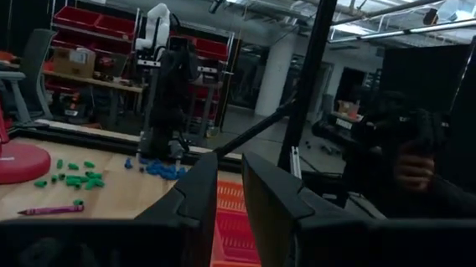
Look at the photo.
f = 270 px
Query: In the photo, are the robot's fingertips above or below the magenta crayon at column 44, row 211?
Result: above
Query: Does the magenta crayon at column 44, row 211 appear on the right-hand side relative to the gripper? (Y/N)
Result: N
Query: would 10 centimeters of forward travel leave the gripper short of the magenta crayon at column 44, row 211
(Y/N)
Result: Y
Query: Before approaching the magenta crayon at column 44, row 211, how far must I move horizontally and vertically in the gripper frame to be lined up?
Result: 27.3 centimeters left, 22.8 centimeters down
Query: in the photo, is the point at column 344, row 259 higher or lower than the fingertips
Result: lower
